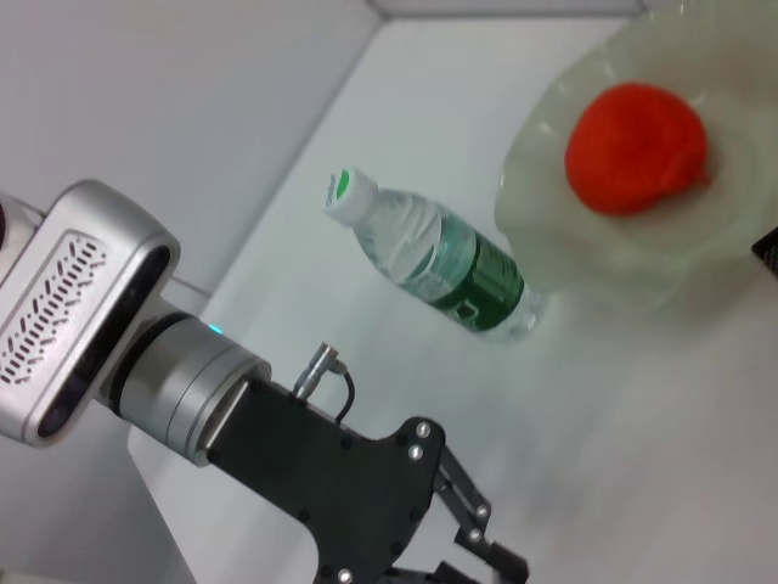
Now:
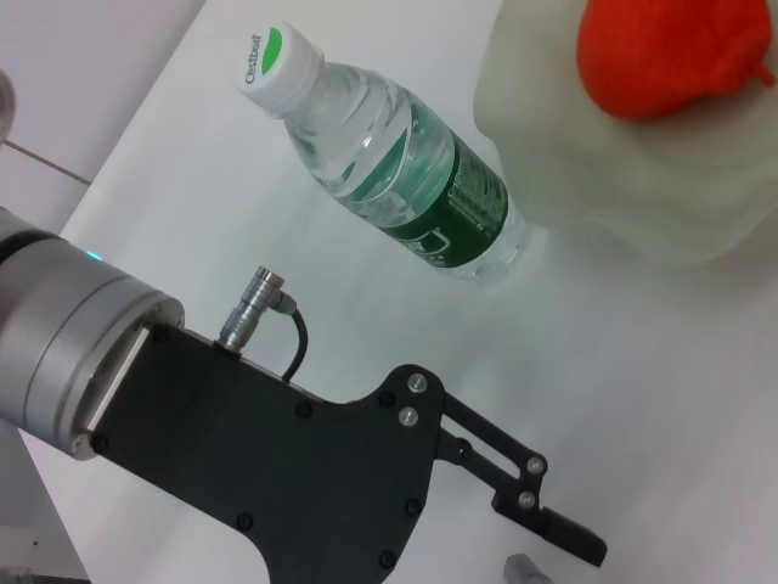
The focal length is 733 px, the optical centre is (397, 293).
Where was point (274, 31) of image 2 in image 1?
[344, 171]
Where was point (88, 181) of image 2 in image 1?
[209, 294]
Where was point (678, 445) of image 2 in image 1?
[655, 453]
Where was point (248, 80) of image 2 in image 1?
[328, 203]
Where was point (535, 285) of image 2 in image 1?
[550, 343]
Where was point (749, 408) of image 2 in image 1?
[704, 420]
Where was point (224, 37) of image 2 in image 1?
[316, 175]
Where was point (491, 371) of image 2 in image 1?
[519, 411]
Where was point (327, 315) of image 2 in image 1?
[395, 381]
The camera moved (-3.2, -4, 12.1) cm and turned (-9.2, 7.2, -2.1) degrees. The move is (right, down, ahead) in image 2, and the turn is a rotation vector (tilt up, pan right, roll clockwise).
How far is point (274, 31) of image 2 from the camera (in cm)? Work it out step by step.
Same point in image 1: (344, 171)
Lens distortion: small
With the camera's turn undone = (344, 171) rotated by (9.2, -7.2, 2.1) degrees = (253, 38)
Parallax in x = 253 − 274 = -21 px
Pixels from centre = 253 − 397 = -144 px
Depth = (focal length × move right − pixels from centre × move ahead) ÷ parallax = (733 × (-3.2) − (-144) × 12.1) ÷ (-21) = (-2345.6 − (-1742.4)) ÷ (-21) = -603.2 ÷ (-21) = 28.7 cm
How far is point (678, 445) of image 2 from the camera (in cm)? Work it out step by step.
Same point in image 1: (655, 453)
Lens distortion: small
With the camera's turn undone = (655, 453) rotated by (9.2, -7.2, 2.1) degrees = (547, 337)
Parallax in x = 547 − 678 = -131 px
Pixels from centre = 547 − 397 = 150 px
Depth = (focal length × move right − pixels from centre × move ahead) ÷ parallax = (733 × (-3.2) − 150 × 12.1) ÷ (-131) = (-2345.6 − 1815) ÷ (-131) = -4160.6 ÷ (-131) = 31.8 cm
